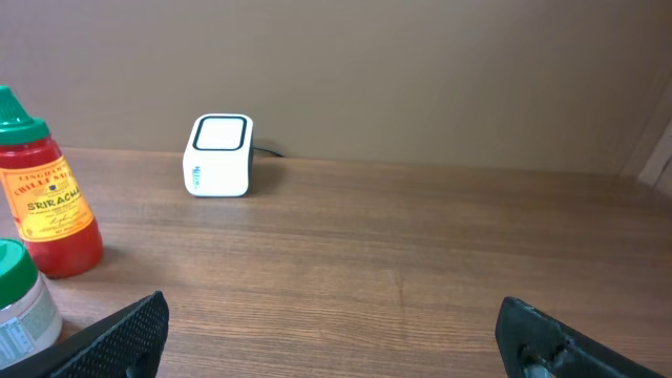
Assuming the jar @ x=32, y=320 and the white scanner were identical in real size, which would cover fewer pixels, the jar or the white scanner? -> The white scanner.
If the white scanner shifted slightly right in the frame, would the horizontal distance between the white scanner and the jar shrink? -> No.
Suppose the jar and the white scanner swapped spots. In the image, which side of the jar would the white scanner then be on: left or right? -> Left.
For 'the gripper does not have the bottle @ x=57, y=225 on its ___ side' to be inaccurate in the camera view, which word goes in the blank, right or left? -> Left.
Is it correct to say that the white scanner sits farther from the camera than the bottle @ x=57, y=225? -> Yes.
